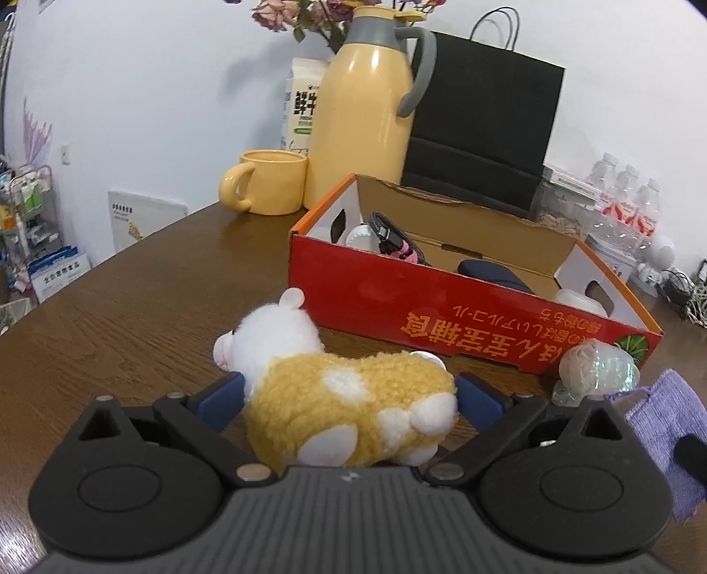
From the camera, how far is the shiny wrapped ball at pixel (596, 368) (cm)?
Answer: 17.3
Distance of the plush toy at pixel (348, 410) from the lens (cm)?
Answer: 11.6
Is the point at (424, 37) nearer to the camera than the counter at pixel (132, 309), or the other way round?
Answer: counter at pixel (132, 309)
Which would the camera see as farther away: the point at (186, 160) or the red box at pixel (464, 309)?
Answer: point at (186, 160)
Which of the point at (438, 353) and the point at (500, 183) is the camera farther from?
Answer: point at (500, 183)
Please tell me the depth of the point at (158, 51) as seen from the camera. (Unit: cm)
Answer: 62.4
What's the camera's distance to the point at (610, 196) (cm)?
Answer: 47.3
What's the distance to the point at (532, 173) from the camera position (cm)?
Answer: 45.7
